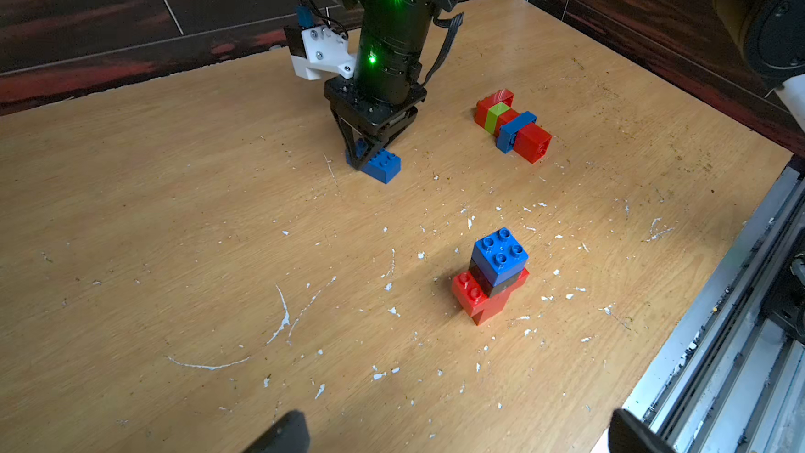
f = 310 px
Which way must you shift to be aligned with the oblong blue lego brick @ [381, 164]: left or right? left
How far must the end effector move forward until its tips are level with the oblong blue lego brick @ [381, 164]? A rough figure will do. approximately 32 centimeters
